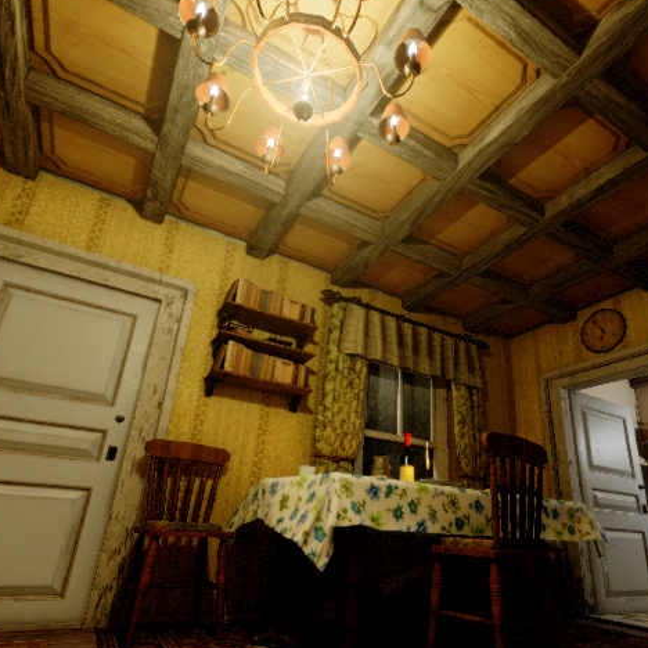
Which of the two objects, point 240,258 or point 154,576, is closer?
point 154,576

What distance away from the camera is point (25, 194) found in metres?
3.34

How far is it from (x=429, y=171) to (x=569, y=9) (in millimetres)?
1052

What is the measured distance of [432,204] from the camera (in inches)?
125

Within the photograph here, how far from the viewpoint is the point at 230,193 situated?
348 cm

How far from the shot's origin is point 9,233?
124 inches

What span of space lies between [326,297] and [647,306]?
2947mm

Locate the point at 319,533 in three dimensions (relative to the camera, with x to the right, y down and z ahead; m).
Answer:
(-0.02, 0.96, 1.96)

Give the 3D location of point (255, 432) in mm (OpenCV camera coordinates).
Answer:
(-518, 853, 3441)

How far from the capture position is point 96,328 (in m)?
3.26

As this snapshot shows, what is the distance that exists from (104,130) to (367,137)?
1.62 meters

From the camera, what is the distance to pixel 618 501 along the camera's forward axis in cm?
420

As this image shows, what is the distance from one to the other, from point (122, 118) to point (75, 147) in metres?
0.60

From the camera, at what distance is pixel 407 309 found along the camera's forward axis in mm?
4619

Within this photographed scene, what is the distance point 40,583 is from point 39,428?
0.91 m

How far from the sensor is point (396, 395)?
14.0ft

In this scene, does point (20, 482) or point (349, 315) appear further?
point (349, 315)

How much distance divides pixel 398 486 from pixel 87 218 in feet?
9.63

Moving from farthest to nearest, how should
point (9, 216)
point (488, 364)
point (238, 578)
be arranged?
point (488, 364) > point (9, 216) > point (238, 578)

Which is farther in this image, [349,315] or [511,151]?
[349,315]

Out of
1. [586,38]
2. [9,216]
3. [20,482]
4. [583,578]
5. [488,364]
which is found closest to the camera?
[586,38]

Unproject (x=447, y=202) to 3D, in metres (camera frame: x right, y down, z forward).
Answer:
(0.94, -0.90, 3.32)

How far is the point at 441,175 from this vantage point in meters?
2.94
